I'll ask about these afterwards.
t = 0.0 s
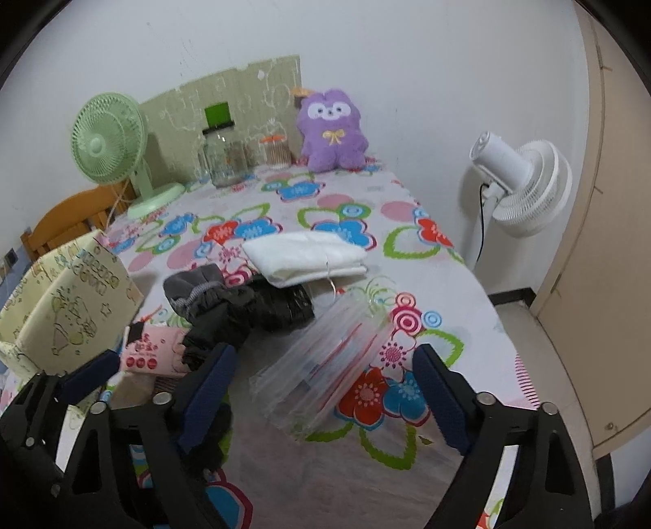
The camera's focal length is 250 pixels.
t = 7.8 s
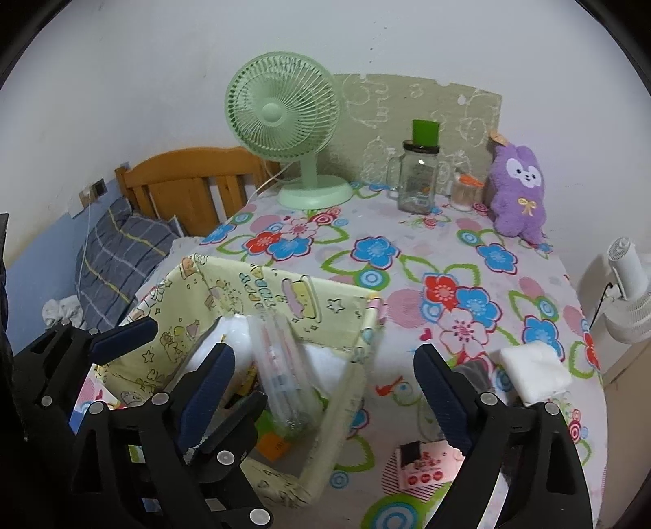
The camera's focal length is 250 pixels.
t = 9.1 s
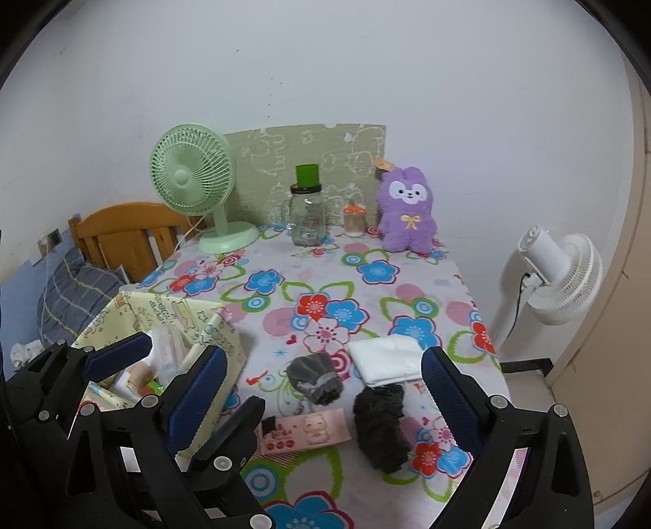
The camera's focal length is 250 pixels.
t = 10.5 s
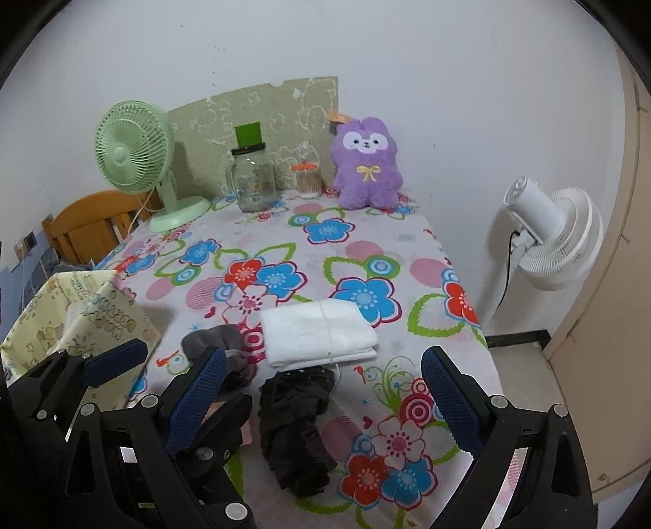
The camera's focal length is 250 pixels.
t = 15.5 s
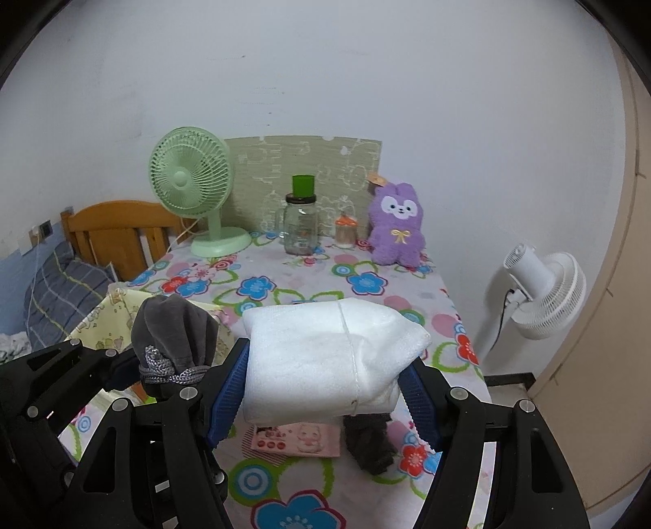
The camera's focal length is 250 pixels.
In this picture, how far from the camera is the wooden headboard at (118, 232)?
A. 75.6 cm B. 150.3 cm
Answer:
A
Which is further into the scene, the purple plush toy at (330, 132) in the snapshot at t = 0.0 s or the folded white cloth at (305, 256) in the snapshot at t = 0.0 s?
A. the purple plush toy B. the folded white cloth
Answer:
A
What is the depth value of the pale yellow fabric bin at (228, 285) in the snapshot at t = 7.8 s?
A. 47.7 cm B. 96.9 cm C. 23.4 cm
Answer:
C
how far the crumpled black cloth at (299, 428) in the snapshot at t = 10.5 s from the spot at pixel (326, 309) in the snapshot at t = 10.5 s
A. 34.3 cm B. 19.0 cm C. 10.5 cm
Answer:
C
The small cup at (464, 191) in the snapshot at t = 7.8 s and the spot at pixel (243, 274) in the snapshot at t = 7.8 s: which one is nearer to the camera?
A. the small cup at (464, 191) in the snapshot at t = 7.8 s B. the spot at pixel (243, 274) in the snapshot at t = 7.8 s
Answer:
B
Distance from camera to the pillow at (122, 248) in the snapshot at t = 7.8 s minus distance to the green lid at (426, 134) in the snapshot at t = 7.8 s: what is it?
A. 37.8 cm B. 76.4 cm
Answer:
A
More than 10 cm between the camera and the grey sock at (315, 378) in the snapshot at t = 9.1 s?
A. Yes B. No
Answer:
A
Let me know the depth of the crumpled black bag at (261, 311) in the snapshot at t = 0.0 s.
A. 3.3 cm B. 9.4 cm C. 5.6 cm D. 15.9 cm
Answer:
D
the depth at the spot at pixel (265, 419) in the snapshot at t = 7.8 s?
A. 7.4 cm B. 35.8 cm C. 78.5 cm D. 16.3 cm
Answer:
D
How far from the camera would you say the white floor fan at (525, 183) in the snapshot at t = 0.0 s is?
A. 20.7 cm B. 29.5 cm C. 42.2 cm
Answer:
C
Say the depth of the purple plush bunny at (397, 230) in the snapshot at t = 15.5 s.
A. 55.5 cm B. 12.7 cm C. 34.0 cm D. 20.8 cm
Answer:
A
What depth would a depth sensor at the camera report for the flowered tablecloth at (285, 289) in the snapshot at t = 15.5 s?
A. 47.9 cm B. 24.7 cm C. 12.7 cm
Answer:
A
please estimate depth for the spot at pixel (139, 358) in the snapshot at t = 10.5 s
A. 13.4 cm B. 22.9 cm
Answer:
A
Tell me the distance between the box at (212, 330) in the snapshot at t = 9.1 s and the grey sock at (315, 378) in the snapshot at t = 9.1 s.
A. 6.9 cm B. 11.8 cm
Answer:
B
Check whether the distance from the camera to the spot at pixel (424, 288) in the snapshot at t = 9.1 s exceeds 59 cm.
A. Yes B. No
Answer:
B
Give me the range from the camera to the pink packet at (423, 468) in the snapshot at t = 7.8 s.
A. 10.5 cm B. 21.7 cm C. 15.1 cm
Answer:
C
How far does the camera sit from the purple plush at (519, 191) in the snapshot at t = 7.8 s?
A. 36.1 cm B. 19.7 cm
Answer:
A
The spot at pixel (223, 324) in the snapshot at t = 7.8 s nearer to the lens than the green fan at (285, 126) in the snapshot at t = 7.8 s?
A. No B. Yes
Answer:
B
